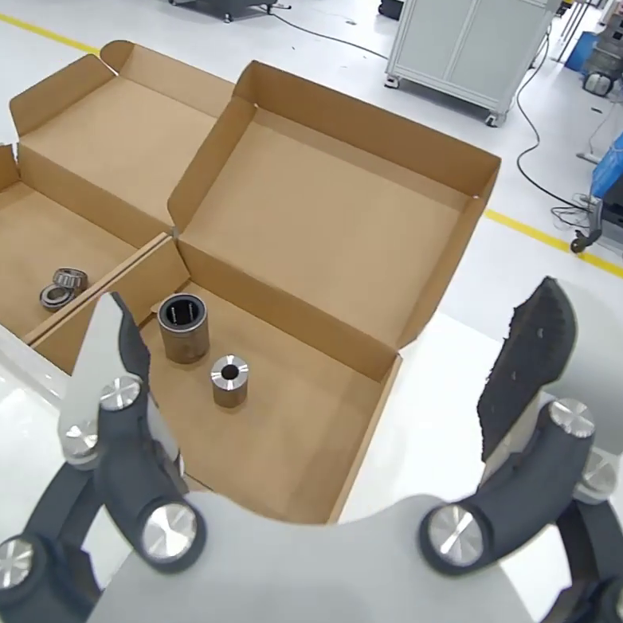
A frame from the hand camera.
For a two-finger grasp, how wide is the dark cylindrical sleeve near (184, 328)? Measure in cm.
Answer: 4.7
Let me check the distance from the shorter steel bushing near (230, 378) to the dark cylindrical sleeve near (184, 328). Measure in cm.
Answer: 7.1
